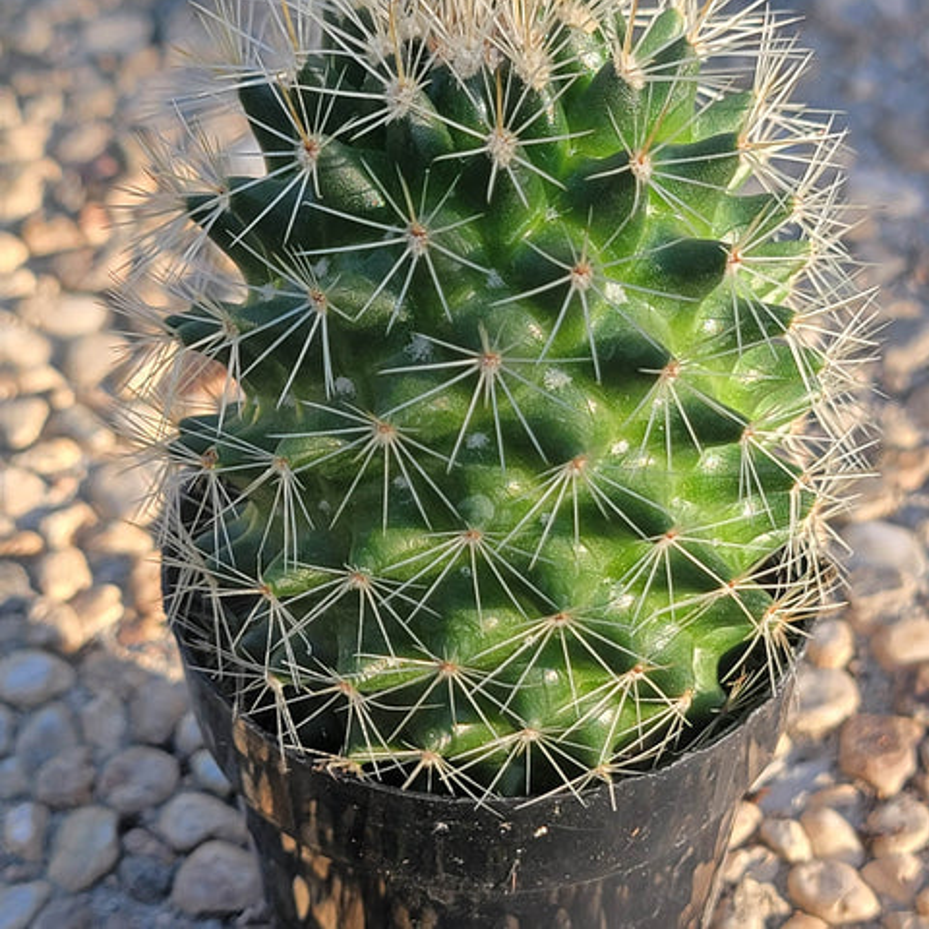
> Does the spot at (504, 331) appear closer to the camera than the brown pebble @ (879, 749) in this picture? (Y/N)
Y.
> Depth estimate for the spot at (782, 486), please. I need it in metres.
0.212 metres.
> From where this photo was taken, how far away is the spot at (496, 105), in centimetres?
20.3 centimetres.
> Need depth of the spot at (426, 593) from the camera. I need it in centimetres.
20.7 centimetres.
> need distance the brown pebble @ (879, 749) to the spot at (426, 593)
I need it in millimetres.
96 millimetres.
